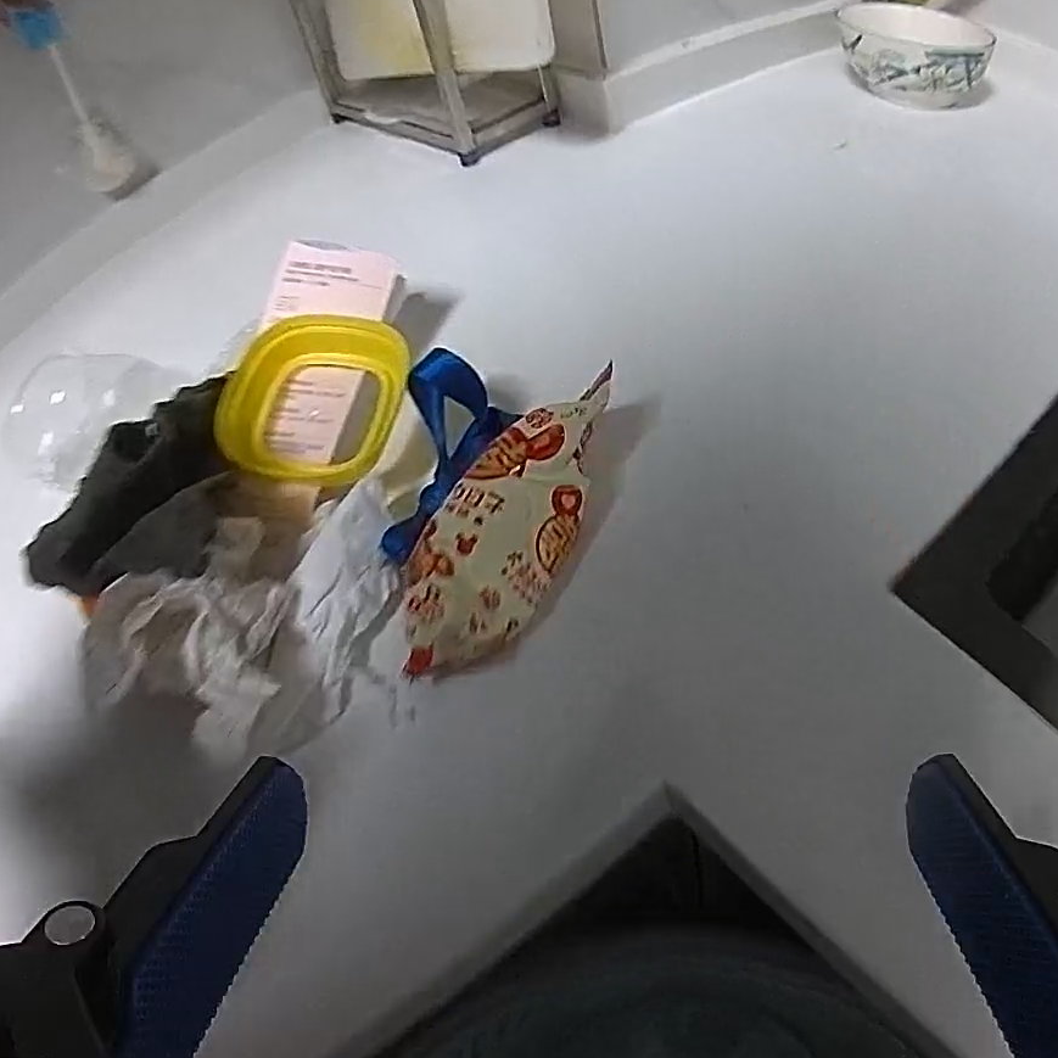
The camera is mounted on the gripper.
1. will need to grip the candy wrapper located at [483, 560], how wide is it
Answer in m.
0.043 m
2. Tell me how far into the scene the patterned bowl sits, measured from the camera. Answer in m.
0.374 m
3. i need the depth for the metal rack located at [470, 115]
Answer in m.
0.419 m
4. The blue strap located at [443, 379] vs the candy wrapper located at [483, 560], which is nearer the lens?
the candy wrapper
